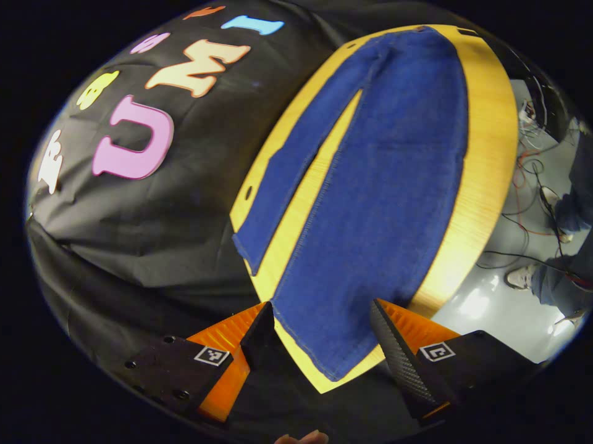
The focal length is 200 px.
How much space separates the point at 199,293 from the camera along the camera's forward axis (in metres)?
0.761

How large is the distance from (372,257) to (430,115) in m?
0.203

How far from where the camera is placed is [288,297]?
299 mm

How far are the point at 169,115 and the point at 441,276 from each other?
796mm

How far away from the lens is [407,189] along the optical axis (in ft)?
0.575

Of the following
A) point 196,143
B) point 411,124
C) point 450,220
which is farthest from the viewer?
point 196,143

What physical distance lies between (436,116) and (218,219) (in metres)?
0.769

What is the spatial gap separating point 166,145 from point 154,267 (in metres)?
0.529

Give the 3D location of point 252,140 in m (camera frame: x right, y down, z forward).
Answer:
(-0.166, -0.335, 0.650)

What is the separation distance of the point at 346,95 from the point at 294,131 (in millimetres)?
172

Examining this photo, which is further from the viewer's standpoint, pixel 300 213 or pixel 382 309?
pixel 300 213

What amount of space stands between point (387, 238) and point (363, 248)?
32 millimetres

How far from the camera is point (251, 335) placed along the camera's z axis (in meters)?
0.093

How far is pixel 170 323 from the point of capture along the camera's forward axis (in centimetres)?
54.8

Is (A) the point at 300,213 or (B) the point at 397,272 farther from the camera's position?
(A) the point at 300,213

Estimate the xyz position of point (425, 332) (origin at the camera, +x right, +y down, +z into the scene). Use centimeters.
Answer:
(6.8, 6.9, 7.5)

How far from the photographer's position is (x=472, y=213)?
115 millimetres

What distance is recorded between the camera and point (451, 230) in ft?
0.421

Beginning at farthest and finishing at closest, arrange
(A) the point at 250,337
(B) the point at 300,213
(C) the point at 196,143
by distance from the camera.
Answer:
(C) the point at 196,143, (B) the point at 300,213, (A) the point at 250,337

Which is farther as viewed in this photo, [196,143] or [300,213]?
[196,143]

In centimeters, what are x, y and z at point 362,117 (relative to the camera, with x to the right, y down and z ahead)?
(10.1, -19.3, 26.4)

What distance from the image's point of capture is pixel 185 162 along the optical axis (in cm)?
57.4

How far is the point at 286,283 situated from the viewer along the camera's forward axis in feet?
1.022
